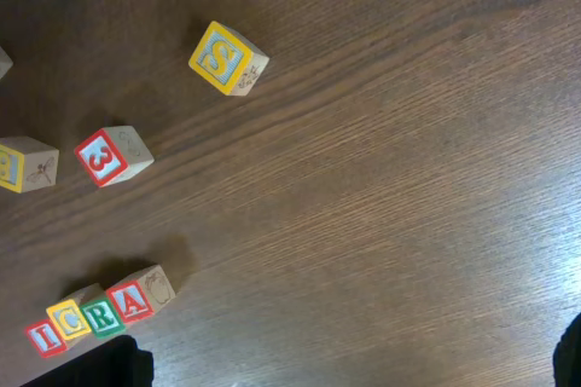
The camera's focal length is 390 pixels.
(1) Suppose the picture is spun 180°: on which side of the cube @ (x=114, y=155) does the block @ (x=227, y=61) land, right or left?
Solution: left
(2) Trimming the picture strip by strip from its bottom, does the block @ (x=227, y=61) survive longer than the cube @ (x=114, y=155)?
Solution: yes
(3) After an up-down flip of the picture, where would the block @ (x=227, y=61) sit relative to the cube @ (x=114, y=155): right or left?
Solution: right
